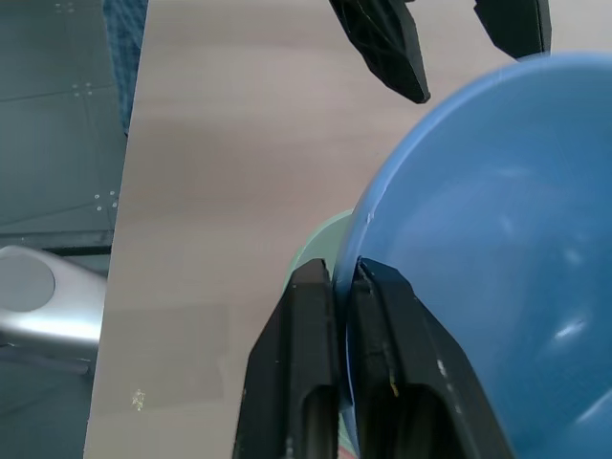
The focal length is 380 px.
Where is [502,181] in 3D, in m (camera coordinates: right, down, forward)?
(0.064, -0.015, 0.119)

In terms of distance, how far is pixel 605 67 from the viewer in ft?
0.305

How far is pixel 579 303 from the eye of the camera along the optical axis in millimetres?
133

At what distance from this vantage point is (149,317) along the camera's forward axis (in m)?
0.229

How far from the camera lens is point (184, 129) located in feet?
0.981

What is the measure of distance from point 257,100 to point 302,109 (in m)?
0.040

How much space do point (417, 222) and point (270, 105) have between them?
0.245 meters

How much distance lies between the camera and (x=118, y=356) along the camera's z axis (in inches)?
8.49

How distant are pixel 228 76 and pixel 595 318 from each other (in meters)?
0.311

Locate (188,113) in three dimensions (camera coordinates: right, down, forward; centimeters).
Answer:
(-9.2, -9.5, 30.7)

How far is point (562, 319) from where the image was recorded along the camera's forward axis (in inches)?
5.27

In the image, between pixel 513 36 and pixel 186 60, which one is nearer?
pixel 513 36

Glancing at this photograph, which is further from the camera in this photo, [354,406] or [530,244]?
[530,244]

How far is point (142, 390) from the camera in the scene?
0.692 ft

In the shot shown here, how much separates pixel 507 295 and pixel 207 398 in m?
0.169

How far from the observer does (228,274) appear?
0.821ft

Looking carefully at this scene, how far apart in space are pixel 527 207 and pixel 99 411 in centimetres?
22.7

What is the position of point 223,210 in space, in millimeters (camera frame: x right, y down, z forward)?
(-56, -13, 271)

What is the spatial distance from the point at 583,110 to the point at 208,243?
213mm

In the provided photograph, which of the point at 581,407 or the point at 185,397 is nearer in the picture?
the point at 581,407

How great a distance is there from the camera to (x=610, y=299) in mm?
131

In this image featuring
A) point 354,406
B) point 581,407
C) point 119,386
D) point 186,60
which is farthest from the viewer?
point 186,60

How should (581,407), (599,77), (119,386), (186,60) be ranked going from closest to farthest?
(599,77) < (581,407) < (119,386) < (186,60)
